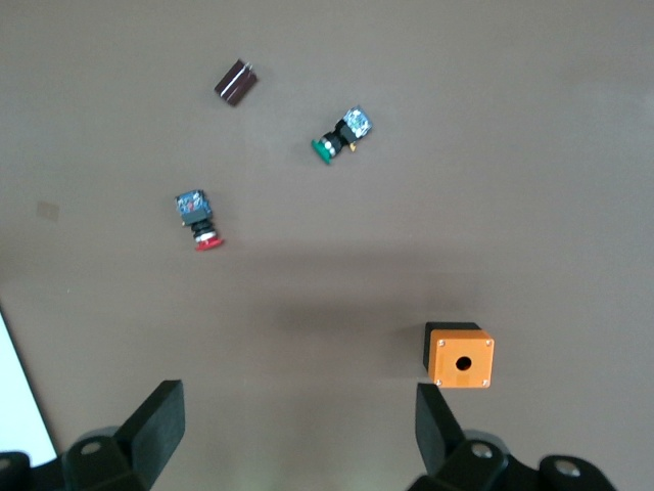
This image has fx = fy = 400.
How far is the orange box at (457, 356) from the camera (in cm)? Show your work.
Real size ~ 8.9 cm
Endpoints: (457, 387), (459, 323)
Size in the image = sqrt((459 - 457)**2 + (387 - 323)**2) = 64 px
Distance = focal length * real size / size in the image = 400 * 8.9 / 64 = 55.6 cm
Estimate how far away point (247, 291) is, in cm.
57.3
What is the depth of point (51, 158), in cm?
53.5
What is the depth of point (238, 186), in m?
0.546
